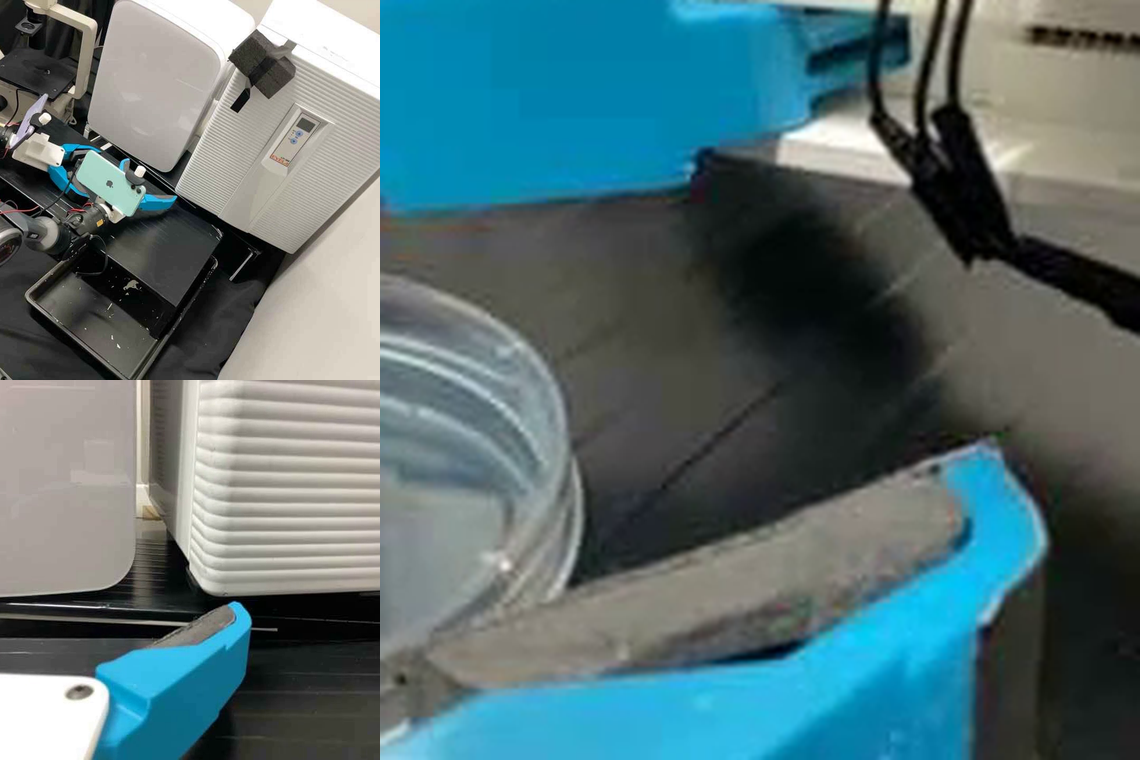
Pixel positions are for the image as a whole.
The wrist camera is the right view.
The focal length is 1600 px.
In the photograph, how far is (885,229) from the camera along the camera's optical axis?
0.292 m

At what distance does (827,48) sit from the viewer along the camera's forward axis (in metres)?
0.224

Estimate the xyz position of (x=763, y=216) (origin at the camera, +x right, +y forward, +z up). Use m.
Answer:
(0.001, 0.294, 0.030)

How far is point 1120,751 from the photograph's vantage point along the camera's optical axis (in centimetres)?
17.8

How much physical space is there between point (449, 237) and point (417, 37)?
72 mm

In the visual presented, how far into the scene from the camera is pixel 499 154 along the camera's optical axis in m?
0.219

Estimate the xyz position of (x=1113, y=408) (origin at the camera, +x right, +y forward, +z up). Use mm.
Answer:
(53, 240, -4)

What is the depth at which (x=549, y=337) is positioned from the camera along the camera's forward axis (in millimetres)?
253

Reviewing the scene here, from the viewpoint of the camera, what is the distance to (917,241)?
0.288m

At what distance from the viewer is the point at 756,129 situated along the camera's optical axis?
21.7 cm

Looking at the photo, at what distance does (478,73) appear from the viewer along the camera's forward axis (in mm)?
215

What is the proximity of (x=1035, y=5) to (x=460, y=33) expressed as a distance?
76 mm

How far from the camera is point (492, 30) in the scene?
0.212 meters

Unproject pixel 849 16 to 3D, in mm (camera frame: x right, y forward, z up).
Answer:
(12, 220, 50)
